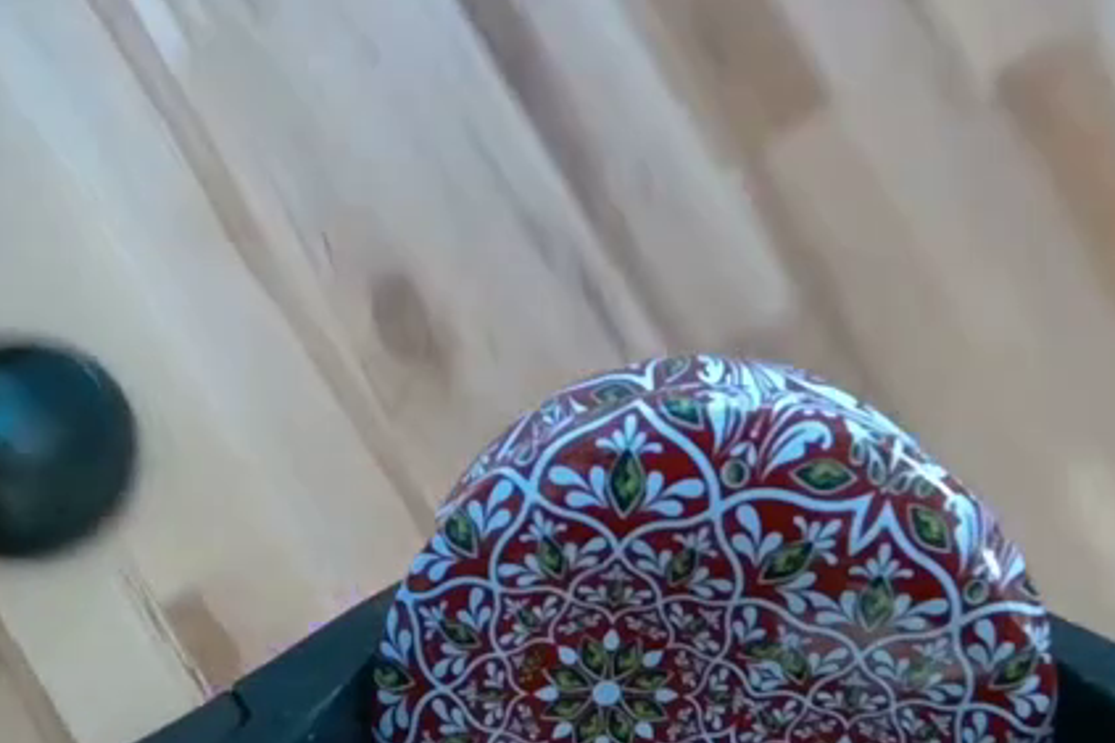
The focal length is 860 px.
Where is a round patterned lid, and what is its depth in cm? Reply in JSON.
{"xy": [718, 670], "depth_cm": 7.1}
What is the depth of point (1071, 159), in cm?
27.3
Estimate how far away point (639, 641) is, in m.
0.071
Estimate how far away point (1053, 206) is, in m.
0.273
